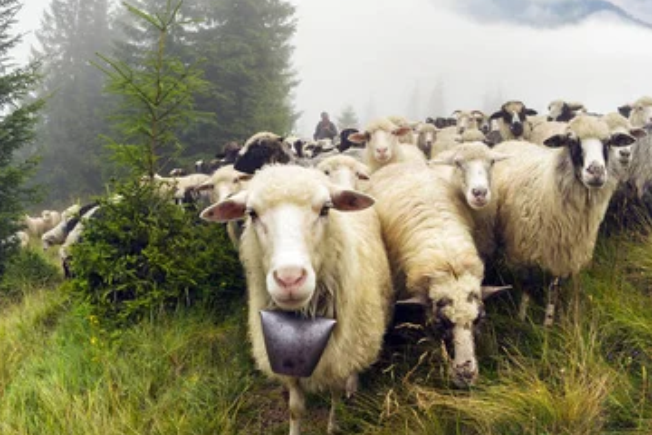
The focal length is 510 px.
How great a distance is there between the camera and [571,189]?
492 cm

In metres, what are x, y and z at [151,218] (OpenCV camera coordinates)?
(-1.94, 0.02, 5.67)

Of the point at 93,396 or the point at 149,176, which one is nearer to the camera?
the point at 93,396

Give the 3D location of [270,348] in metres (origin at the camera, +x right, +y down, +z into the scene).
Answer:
(-0.33, 0.79, 3.01)

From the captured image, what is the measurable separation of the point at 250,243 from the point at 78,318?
10.2 ft

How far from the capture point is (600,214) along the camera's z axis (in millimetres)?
4873

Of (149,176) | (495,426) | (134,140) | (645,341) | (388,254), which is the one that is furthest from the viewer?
(134,140)

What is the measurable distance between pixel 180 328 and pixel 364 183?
265cm

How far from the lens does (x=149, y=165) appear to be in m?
5.84

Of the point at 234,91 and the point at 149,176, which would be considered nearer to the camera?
the point at 149,176

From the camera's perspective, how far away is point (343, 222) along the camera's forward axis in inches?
148

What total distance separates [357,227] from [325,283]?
1018mm

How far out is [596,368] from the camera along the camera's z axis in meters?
3.36

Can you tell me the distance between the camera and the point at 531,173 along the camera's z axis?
547cm

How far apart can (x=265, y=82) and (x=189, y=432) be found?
51.0 ft

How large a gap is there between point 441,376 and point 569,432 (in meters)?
1.03

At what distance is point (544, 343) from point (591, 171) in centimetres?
171

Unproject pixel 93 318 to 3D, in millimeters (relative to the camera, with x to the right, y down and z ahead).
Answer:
(-2425, 1057, 5280)

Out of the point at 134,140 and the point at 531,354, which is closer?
the point at 531,354

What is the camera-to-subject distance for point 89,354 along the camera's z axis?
485 cm

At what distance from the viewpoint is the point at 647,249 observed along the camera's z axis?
5.04m

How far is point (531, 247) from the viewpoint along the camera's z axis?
4954 millimetres

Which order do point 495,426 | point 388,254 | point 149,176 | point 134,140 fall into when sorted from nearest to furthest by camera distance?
point 495,426, point 388,254, point 149,176, point 134,140
